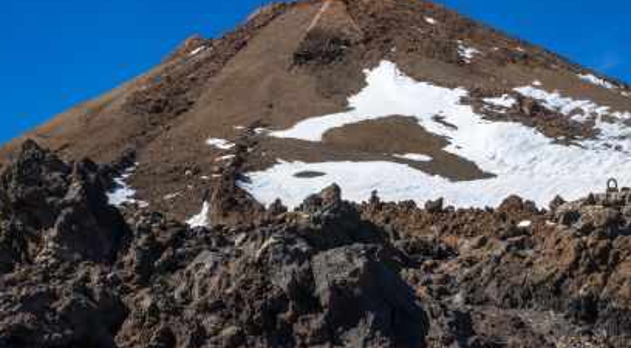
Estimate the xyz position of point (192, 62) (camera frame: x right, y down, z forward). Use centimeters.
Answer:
(-940, -852, 7659)

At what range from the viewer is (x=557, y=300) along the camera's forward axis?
17747mm

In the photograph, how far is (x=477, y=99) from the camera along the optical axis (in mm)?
59315

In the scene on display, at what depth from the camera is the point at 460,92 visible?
201 feet

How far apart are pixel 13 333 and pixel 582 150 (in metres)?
39.5

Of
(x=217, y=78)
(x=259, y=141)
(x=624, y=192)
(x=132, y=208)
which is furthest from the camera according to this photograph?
(x=217, y=78)

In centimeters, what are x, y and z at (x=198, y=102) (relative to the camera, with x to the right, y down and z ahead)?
(-750, -457, 6435)

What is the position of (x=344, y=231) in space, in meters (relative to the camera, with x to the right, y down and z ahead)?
(0.55, 1.10, 19.23)

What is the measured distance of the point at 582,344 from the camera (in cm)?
1619

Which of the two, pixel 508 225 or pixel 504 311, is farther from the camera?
pixel 508 225

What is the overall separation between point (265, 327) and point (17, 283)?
6392 millimetres

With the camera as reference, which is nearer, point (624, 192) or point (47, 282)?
point (47, 282)

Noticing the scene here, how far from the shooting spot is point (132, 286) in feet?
58.7

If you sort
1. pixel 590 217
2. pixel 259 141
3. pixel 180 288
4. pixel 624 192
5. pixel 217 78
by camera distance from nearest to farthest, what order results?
1. pixel 180 288
2. pixel 590 217
3. pixel 624 192
4. pixel 259 141
5. pixel 217 78

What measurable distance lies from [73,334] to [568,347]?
774 centimetres

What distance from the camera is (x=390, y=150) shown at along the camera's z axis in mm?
51083

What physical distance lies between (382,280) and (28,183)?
996 centimetres

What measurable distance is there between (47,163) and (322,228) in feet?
22.6

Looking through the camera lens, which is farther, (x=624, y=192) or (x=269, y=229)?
(x=624, y=192)

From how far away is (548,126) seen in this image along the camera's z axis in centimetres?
5415

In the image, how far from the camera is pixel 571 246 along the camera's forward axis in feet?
60.3

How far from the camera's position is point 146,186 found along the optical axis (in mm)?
46884

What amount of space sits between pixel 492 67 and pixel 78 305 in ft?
192
